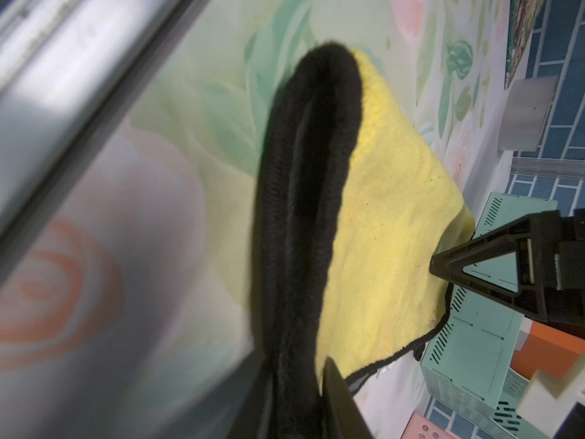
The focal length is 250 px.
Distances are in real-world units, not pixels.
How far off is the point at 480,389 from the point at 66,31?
1.474 feet

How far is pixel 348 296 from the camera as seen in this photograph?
12.2cm

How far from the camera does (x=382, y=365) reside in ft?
0.559

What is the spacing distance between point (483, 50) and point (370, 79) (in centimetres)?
23.2

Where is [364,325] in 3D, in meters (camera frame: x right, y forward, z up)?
(0.041, 0.140, -0.057)

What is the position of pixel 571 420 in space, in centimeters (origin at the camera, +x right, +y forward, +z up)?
(18.5, 15.9, -12.4)

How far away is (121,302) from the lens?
6.0 centimetres

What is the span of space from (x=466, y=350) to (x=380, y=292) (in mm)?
297

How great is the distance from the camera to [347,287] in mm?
118

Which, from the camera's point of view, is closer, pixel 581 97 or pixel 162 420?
pixel 162 420

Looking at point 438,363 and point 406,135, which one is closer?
point 406,135

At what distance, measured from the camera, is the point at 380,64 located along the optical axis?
117 millimetres

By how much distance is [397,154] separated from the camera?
4.10 inches

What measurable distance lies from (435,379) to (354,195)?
0.408 m

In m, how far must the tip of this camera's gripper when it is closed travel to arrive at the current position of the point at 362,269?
0.056

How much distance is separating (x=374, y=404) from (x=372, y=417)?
18 millimetres

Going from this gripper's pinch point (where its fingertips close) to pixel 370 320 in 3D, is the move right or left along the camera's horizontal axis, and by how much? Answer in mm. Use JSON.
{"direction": "right", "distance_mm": 46}

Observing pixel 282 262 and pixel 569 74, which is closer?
pixel 282 262

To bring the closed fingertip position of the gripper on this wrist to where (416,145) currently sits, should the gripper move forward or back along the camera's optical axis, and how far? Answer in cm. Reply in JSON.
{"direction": "forward", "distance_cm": 2.0}

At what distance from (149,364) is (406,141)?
11.6 cm

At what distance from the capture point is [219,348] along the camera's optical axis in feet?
0.275

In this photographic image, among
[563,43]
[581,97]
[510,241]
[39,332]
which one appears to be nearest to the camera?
[39,332]

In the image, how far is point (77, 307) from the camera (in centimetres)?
5.4

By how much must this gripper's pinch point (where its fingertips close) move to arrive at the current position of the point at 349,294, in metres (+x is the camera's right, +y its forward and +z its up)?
(0.028, 0.029, 0.018)

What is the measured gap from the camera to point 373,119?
84mm

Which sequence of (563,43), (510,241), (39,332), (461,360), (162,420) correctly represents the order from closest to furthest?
(39,332), (162,420), (510,241), (461,360), (563,43)

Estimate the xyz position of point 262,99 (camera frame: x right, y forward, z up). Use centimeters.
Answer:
(-0.9, 7.6, 3.4)
